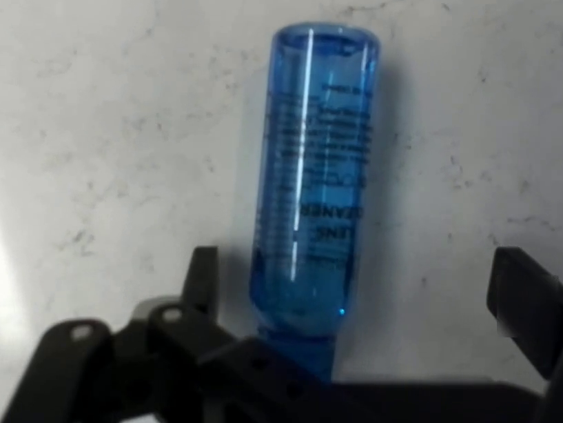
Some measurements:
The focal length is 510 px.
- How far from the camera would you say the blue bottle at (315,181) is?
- 13.9 cm
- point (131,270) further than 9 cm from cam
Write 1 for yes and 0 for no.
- 1
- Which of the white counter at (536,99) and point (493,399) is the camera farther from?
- the white counter at (536,99)
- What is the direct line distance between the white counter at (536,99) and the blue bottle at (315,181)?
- 8.9 cm
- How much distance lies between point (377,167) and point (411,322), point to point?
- 5.4 cm
